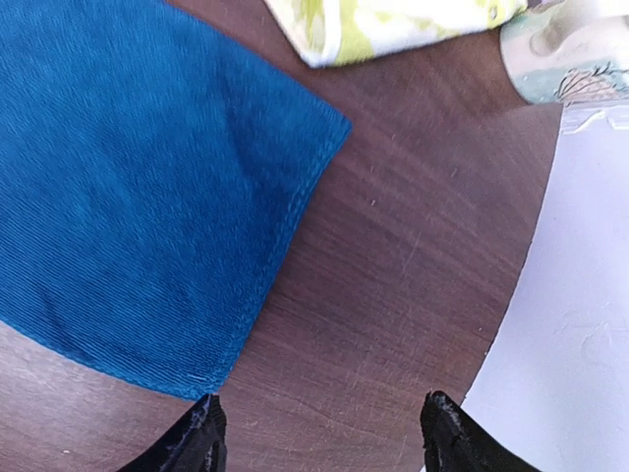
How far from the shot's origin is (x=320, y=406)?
159 millimetres

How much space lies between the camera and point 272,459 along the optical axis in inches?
5.89

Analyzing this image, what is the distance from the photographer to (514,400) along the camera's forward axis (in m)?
0.224

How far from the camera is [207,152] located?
0.397ft

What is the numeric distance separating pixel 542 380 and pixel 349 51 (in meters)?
0.279

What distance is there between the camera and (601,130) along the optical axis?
26.9 centimetres

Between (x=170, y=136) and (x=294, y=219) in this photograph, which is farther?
(x=294, y=219)

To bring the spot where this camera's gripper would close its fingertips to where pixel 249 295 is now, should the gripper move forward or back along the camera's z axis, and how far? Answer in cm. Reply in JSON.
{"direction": "forward", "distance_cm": 3.9}

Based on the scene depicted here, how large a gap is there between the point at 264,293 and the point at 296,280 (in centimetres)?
1.6

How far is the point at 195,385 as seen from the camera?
0.126m

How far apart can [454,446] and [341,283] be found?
0.097 meters

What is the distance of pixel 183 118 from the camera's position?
11.5 cm

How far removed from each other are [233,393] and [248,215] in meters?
0.081

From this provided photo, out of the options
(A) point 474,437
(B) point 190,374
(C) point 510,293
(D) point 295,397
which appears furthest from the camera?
(C) point 510,293

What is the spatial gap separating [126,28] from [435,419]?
175 mm

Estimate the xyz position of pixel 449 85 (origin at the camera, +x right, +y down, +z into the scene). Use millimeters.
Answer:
(78, -89, 175)

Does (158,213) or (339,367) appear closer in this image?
(158,213)

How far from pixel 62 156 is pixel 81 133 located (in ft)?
0.037

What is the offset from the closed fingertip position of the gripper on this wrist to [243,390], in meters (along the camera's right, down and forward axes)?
(-0.037, 0.017, 0.047)

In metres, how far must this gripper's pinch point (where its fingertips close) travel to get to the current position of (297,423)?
0.076

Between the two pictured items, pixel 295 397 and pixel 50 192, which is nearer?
pixel 50 192

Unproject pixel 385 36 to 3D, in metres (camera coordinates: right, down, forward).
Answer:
(0.031, -0.091, 0.133)

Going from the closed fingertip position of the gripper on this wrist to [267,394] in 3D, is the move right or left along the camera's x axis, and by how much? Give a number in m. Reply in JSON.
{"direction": "left", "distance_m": 0.026}

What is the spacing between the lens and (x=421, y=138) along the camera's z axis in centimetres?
16.9

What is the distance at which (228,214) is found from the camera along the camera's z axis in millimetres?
126

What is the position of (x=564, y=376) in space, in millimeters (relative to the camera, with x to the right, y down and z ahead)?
(202, 117, 205)

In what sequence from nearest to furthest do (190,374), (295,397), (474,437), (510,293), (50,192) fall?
(474,437) < (50,192) < (190,374) < (295,397) < (510,293)
